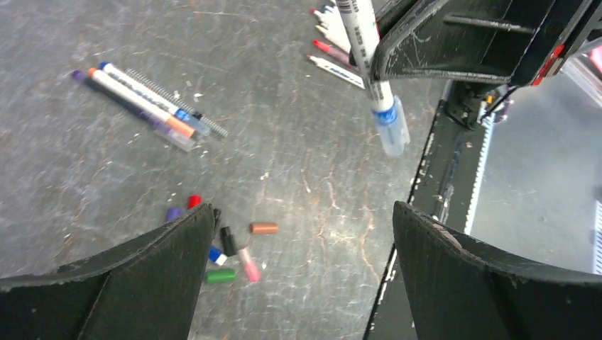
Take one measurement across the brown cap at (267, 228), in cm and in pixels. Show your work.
True span ≈ 3.4 cm
Opposite edges: (249, 228), (277, 228)
Span in the image = 277 − 249 = 28 px
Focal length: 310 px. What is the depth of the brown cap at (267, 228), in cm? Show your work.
Depth = focal length × true span ÷ span in the image = 310 × 3.4 ÷ 28 = 37.6 cm
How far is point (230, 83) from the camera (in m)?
0.394
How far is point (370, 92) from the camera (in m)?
0.133
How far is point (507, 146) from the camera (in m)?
0.594
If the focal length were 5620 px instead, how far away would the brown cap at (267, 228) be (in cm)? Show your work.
Depth = focal length × true span ÷ span in the image = 5620 × 3.4 ÷ 28 = 682.4 cm
